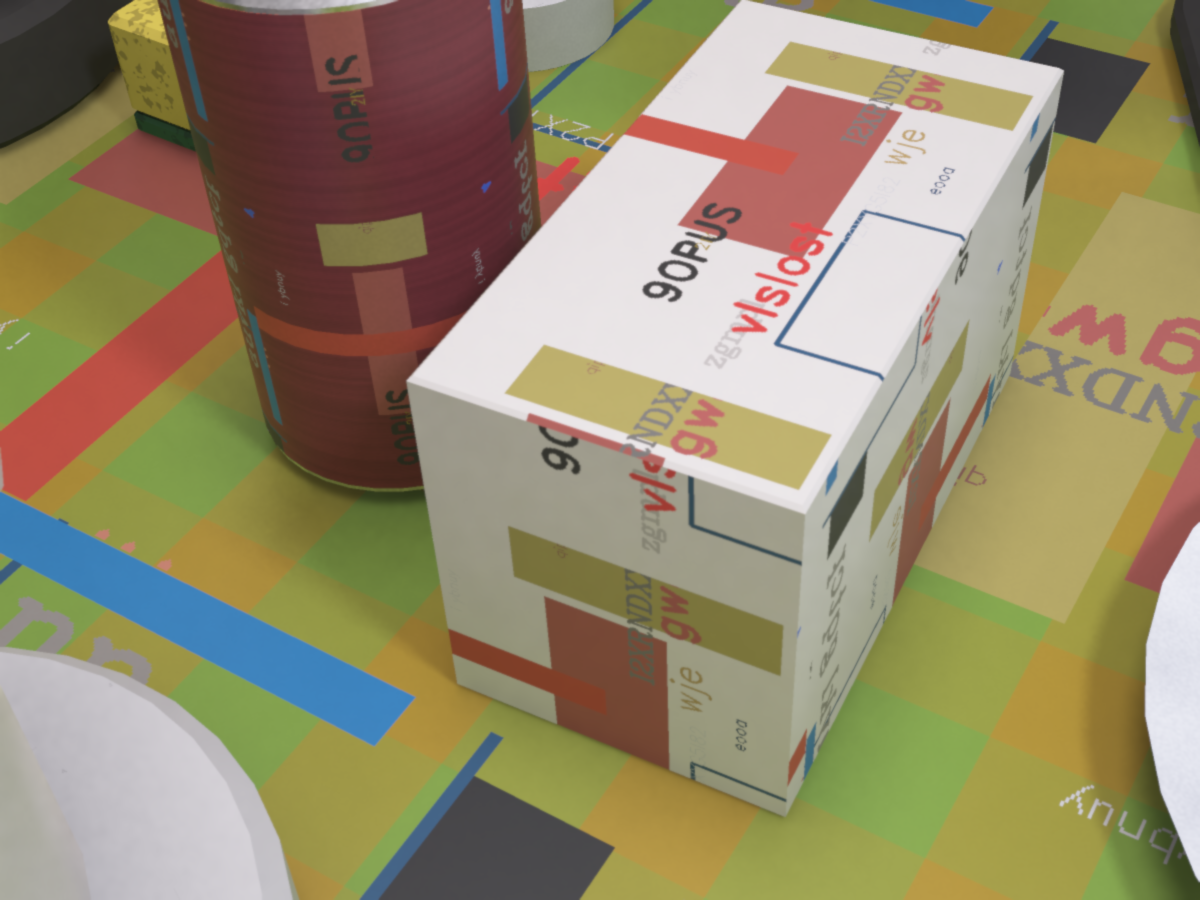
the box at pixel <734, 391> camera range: 255 mm
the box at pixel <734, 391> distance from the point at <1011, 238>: 95 mm
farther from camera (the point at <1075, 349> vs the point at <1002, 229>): the point at <1075, 349>
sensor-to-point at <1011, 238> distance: 321 mm
